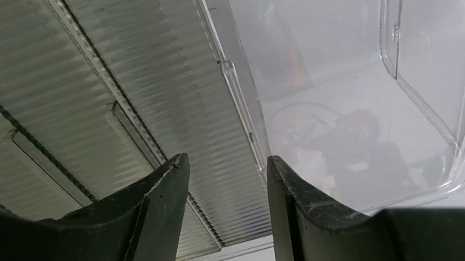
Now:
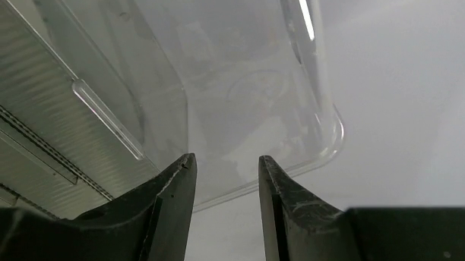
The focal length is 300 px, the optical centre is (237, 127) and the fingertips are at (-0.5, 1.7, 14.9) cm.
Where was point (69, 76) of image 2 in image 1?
[218, 57]
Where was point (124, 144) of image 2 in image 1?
[254, 151]
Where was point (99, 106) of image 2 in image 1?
[240, 100]
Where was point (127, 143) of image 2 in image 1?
[256, 151]
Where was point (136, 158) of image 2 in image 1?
[260, 170]
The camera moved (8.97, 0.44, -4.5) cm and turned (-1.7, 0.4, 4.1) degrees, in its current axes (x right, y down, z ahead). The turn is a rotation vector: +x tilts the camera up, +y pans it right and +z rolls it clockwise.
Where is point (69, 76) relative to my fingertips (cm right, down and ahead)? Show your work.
In image 1: (218, 57)
Lens distortion: small
Corrected for the turn = (218, 57) rotated by (1.7, -0.4, -4.1) degrees = (210, 49)
Shift in x = 210 − 69 = 141 px
Pixels from centre = 210 − 237 = -27 px
Depth = (focal length × move right − pixels from centre × move ahead) / shift = (300 × 8.97 − (-27) × (-4.5)) / 141 = (2691 − 121.5) / 141 = 2569.5 / 141 = 18.2 cm
Right of the camera = (x − centre x) × depth / focal length = (69 − 237) × 18.2 / 300 = -10.2 cm
Down from the camera = (y − centre y) × depth / focal length = (76 − 127) × 18.2 / 300 = -3.1 cm
Offset = (right, down, depth) − fingertips = (-10.2, -3.1, 18.2) − (-0.5, 1.7, 14.9) = (-9.7, -4.8, 3.3) cm
Between the fingers? no
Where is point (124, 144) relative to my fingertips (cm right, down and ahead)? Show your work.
In image 1: (254, 151)
Lens distortion: small
Corrected for the turn = (254, 151) rotated by (1.7, -0.4, -4.1) degrees = (253, 141)
Shift in x = 253 − 124 = 129 px
Pixels from centre = 253 − 237 = 16 px
Depth = (focal length × move right − pixels from centre × move ahead) / shift = (300 × 8.97 − 16 × (-4.5)) / 129 = (2691 − (-72)) / 129 = 2763 / 129 = 21.4 cm
Right of the camera = (x − centre x) × depth / focal length = (124 − 237) × 21.4 / 300 = -8.1 cm
Down from the camera = (y − centre y) × depth / focal length = (144 − 127) × 21.4 / 300 = 1.2 cm
Offset = (right, down, depth) − fingertips = (-8.1, 1.2, 21.4) − (-0.5, 1.7, 14.9) = (-7.6, -0.5, 6.5) cm
Between the fingers? no
